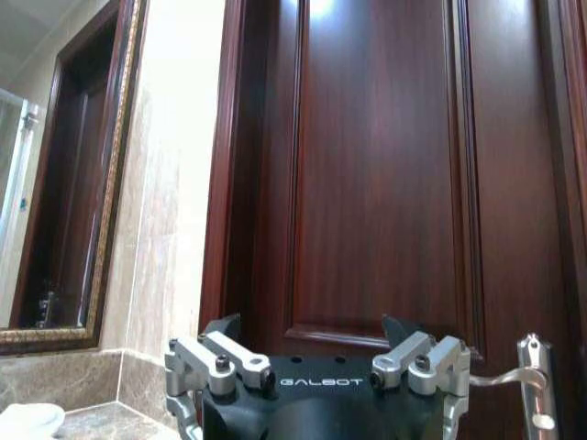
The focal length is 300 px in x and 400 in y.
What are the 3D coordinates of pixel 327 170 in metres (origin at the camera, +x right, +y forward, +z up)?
(0.081, 0.760, 0.103)

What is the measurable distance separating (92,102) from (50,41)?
663 millimetres

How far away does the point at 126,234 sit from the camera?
103.6cm

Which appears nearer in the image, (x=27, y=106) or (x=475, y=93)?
(x=475, y=93)

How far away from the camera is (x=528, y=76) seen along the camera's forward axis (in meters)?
0.532

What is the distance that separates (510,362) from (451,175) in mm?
266

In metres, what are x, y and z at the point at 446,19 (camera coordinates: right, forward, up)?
(0.323, 0.637, 0.329)

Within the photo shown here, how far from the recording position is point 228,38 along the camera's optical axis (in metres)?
0.880

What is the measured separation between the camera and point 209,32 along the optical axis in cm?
98.0

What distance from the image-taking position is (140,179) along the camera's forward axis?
3.571 feet

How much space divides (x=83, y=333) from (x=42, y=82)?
187.9 cm

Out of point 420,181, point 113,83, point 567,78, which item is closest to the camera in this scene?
point 567,78

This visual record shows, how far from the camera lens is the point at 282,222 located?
81.6 cm

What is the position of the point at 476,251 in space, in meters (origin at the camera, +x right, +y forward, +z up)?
(0.328, 0.540, -0.038)

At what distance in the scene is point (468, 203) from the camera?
1.840 ft

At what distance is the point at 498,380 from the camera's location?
0.456m

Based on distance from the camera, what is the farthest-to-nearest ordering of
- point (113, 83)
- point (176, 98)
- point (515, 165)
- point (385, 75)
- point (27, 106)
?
point (27, 106), point (113, 83), point (176, 98), point (385, 75), point (515, 165)

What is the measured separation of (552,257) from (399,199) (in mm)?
264

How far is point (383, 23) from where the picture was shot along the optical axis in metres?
0.729

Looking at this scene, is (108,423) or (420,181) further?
(108,423)

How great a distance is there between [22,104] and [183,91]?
6.337ft

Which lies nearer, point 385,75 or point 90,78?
point 385,75

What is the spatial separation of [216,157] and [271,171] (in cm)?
15.5
